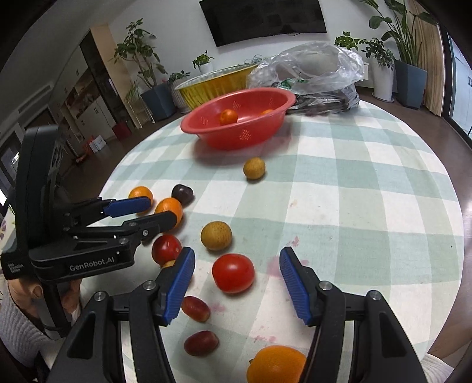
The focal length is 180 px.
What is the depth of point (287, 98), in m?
0.25
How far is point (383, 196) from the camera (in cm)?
15.0
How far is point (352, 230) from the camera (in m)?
0.14
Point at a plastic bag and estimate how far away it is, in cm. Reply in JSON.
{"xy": [310, 70], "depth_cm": 32.2}
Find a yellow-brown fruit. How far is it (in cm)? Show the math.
Position in the image: (216, 235)
Opposite edges: (200, 236), (232, 236)
Size in pixels = 232 - 200 = 32 px
True size ≈ 2.9 cm
Depth = focal length * true size / size in pixels = 180 * 2.9 / 32 = 16.3 cm
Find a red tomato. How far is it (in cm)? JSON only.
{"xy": [232, 273], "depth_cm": 12.3}
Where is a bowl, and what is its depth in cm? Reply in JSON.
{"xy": [236, 138], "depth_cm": 23.9}
